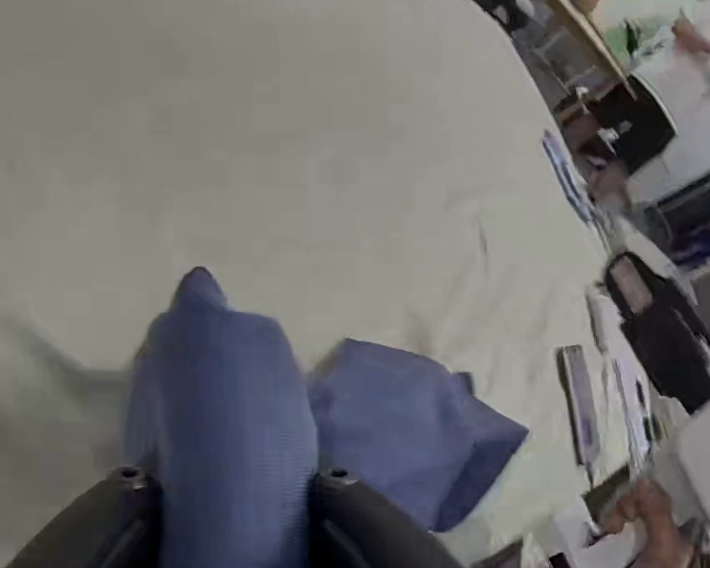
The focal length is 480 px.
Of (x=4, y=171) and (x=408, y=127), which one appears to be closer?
(x=4, y=171)

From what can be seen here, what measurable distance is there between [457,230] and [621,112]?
93.17 inches

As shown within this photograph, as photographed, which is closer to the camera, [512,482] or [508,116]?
[512,482]

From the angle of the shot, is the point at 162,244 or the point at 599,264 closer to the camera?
the point at 162,244

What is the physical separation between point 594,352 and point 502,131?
39.2 cm

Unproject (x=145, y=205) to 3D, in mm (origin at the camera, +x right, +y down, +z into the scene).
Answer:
(-128, -48, 272)

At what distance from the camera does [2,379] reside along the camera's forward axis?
181 millimetres

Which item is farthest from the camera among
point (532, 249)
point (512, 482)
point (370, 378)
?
point (532, 249)

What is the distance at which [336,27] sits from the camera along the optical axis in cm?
53.9

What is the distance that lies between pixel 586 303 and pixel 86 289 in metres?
0.761

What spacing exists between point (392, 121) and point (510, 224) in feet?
0.748

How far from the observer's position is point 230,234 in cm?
31.2

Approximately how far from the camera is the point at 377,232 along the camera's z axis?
1.392 ft

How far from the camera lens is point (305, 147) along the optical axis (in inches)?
15.78

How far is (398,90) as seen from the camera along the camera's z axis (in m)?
0.575

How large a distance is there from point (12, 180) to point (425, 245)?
36.7cm

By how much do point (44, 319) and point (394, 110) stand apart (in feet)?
1.489

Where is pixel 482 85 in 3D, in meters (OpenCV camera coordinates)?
(0.250, -0.354, 0.827)

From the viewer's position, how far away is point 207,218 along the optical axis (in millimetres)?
302

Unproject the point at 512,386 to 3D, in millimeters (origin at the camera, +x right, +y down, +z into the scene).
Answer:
(172, 110, 500)

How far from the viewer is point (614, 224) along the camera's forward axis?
173.5 centimetres

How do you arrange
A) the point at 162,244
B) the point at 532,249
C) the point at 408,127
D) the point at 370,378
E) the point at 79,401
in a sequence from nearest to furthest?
the point at 79,401 < the point at 162,244 < the point at 370,378 < the point at 408,127 < the point at 532,249

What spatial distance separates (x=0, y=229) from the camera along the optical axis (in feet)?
0.661
